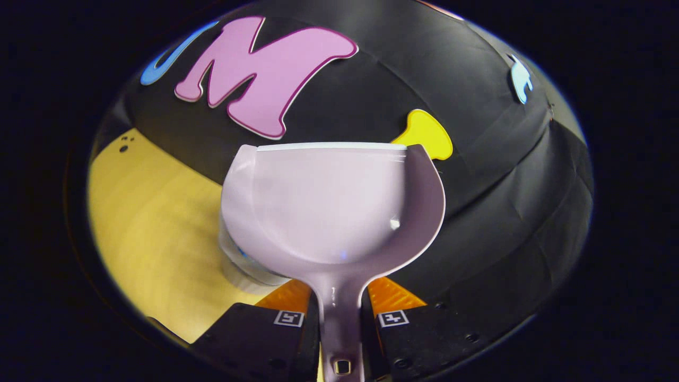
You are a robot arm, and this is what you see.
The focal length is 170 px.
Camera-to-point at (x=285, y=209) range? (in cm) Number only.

16.0

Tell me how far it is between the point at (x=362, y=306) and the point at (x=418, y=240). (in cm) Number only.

7.8

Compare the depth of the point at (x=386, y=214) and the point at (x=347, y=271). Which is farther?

point at (x=386, y=214)

